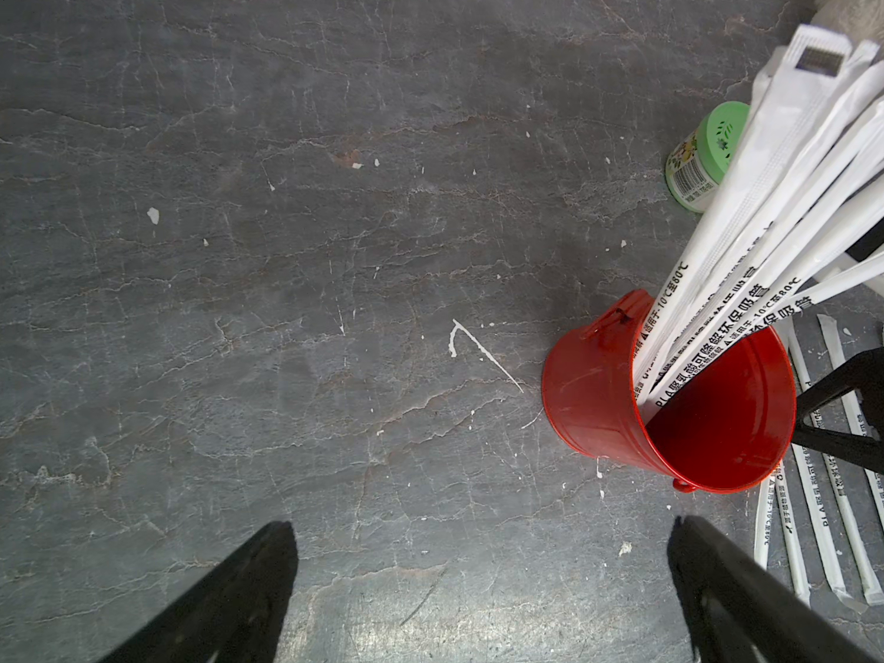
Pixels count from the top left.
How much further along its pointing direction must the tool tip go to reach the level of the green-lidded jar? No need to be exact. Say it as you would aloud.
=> Twenty-seven centimetres.
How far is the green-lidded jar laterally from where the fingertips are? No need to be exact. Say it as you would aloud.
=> Seventeen centimetres right.
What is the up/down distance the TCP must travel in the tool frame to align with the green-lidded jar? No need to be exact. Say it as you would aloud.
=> Five centimetres up.
